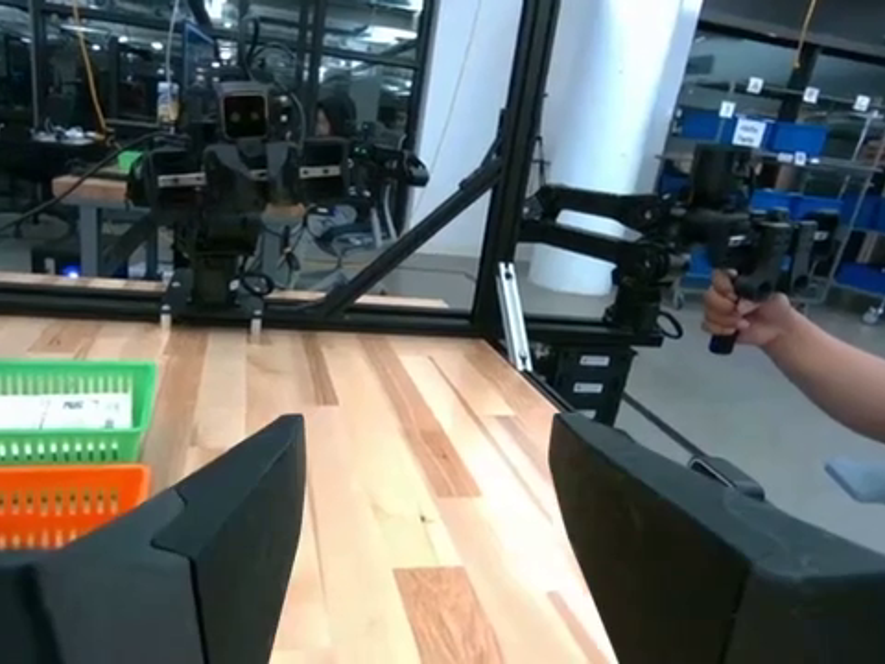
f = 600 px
Query: Does the orange slotted bin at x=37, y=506 lie closer than 70 centimetres to the tips of the claw? Answer yes or no.
Result: Yes.
